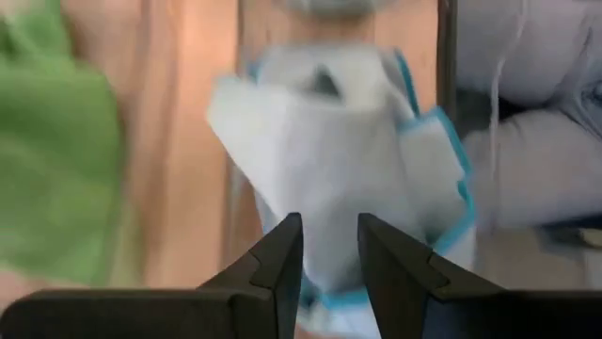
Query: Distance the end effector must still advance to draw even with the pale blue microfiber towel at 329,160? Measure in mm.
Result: around 29 millimetres
